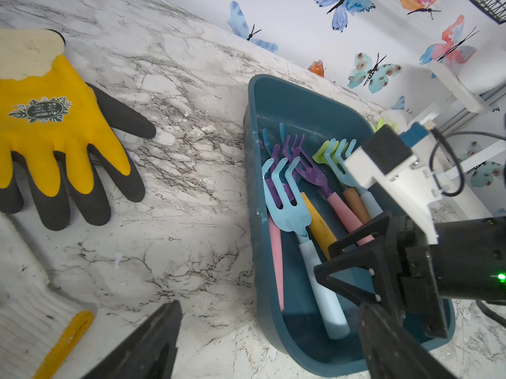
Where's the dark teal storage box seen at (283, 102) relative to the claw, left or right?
Right
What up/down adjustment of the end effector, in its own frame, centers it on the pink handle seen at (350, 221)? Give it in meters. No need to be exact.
Down by 0.10 meters
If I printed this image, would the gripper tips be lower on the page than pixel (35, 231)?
Yes
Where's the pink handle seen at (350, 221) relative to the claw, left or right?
Right
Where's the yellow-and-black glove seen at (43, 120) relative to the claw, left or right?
Left
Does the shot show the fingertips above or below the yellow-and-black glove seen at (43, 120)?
Below
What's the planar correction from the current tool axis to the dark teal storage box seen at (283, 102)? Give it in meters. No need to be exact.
Right by 0.03 meters and up by 0.04 meters
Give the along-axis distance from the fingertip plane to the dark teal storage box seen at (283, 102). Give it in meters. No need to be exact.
About 0.33 meters
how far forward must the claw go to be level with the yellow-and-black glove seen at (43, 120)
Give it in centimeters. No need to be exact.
About 15 centimeters
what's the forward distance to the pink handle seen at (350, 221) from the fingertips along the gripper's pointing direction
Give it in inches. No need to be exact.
About 8 inches
